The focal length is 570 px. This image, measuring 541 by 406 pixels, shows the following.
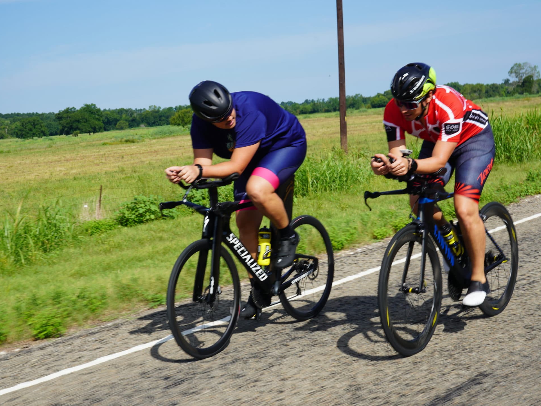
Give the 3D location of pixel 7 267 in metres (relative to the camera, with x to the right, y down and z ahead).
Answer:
(-3.79, 0.92, 8.25)

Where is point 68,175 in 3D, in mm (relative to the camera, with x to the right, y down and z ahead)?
(-11674, -1575, 33191)

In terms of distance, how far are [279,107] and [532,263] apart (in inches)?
138

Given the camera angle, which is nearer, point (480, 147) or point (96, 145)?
point (480, 147)

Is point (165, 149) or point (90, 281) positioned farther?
point (165, 149)

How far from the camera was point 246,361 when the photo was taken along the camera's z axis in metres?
4.03

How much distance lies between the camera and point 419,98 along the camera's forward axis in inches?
154

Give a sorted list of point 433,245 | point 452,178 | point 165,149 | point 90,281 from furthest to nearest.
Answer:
point 165,149 → point 452,178 → point 90,281 → point 433,245

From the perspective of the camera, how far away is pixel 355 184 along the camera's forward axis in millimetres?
14181

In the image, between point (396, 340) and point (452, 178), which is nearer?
point (396, 340)

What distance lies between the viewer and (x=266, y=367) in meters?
3.89

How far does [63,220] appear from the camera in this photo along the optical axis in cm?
997

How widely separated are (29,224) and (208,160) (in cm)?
601

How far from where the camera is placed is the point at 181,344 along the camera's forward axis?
3898mm

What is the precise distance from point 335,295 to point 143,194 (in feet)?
35.3

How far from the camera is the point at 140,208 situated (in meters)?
12.8

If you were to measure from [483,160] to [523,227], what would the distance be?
442 cm

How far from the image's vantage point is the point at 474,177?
13.9ft

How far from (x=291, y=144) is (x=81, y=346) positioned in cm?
233

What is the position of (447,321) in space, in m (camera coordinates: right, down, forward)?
(1.42, 0.95, 4.59)

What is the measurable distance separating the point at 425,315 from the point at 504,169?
12600mm

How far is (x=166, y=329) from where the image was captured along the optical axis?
4862 mm

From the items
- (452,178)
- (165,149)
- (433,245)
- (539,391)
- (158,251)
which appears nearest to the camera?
(539,391)
